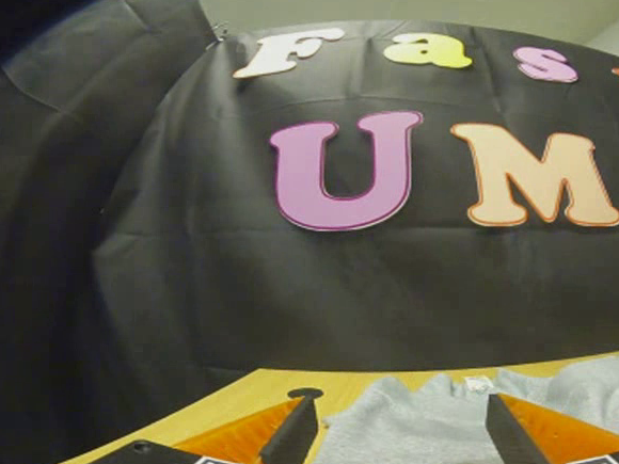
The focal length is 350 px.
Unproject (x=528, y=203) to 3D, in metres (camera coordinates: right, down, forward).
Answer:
(0.448, -0.083, 0.603)

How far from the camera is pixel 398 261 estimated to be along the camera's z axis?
0.65 m

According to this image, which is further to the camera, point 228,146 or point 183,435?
point 228,146

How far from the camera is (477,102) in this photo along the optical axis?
0.71 meters

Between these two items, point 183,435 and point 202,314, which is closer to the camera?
point 183,435

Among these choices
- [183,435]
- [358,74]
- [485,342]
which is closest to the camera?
[183,435]

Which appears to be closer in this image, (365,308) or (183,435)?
(183,435)

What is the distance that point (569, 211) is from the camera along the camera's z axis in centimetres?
57.2

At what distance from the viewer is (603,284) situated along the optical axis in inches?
19.95

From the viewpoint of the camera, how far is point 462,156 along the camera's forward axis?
669 millimetres

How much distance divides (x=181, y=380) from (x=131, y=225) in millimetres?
423

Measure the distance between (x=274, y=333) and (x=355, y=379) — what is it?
0.690ft

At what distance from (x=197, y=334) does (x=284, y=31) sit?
104.1 centimetres

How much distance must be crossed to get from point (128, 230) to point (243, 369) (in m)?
0.46

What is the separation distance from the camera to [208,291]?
74.0cm

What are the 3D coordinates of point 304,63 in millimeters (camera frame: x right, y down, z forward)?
(-50, -546, 875)

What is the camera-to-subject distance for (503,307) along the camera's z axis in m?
0.57

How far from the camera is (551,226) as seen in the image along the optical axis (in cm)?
57.9

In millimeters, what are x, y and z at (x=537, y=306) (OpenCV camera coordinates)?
(449, 163, 552)

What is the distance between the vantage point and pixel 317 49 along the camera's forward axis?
887 millimetres

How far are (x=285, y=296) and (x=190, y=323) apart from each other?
0.815 feet

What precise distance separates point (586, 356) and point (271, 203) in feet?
2.60

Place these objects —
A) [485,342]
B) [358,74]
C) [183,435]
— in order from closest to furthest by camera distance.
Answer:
[183,435]
[485,342]
[358,74]
